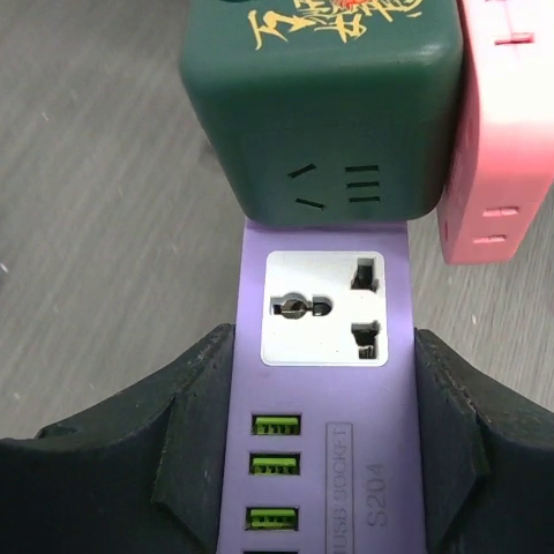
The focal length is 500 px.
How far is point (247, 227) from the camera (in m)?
0.142
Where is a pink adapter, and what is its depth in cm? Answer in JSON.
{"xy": [509, 147], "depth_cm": 9.2}
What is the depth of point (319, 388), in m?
0.130
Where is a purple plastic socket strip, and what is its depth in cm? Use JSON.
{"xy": [353, 493], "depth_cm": 12.4}
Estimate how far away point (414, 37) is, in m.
0.088
